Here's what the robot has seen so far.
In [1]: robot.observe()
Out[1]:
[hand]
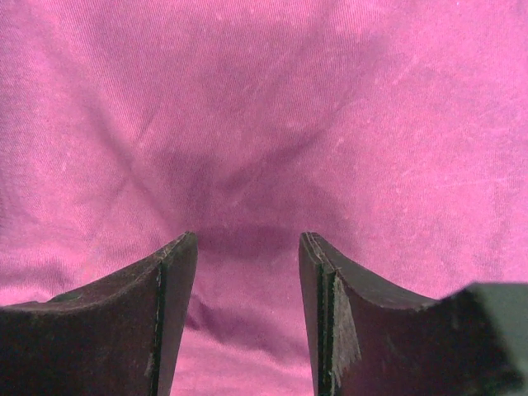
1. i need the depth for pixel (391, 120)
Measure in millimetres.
146 millimetres
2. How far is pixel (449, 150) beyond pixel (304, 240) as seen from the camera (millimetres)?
20 millimetres
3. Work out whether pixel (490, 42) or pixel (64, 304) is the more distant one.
pixel (490, 42)
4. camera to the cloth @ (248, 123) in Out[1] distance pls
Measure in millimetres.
146 millimetres
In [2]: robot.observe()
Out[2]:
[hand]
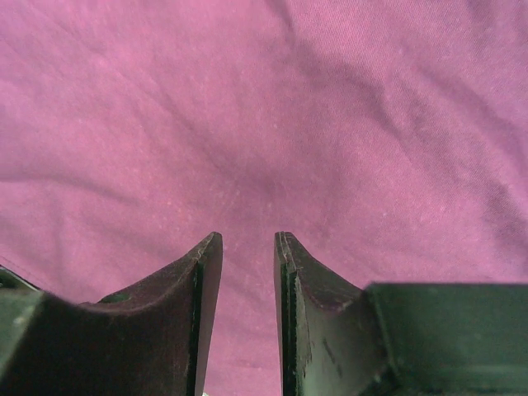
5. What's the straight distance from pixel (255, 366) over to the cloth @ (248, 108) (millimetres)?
201 millimetres
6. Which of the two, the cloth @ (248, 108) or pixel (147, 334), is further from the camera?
the cloth @ (248, 108)
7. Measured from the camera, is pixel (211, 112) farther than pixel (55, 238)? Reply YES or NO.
NO
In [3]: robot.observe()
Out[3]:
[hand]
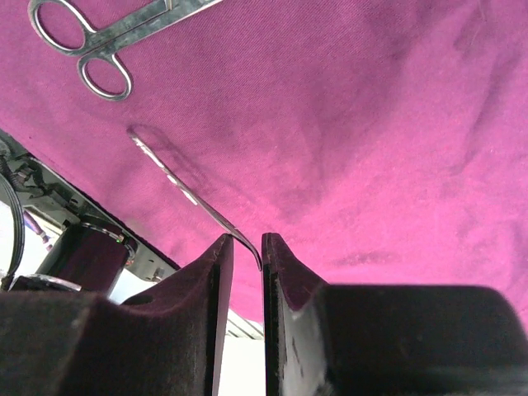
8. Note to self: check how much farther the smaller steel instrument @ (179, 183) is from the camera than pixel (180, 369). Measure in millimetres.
163 millimetres
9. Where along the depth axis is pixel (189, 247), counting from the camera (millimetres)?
305 millimetres
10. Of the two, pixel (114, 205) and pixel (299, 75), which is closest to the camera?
pixel (299, 75)
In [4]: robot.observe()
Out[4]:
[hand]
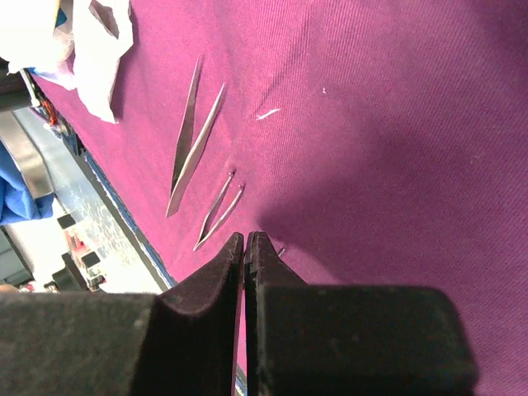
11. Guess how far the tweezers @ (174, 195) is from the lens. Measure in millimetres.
211 millimetres
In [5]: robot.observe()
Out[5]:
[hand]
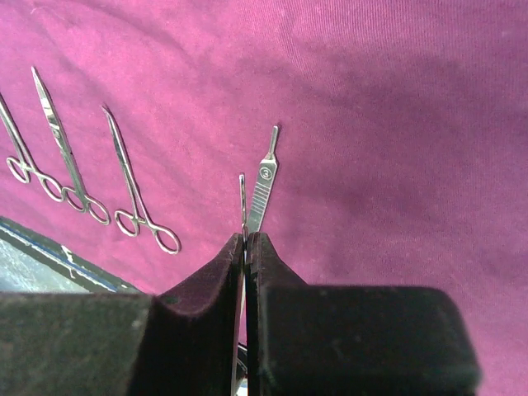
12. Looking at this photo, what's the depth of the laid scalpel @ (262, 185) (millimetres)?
172 millimetres
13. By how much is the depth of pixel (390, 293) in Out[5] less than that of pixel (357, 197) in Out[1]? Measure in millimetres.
125 millimetres
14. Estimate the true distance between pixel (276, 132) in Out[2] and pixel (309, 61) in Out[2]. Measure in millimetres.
39 millimetres
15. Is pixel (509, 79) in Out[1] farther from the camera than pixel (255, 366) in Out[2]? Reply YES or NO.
NO
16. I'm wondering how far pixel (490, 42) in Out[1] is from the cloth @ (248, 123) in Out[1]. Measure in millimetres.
108 millimetres
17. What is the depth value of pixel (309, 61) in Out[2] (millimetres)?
160 millimetres
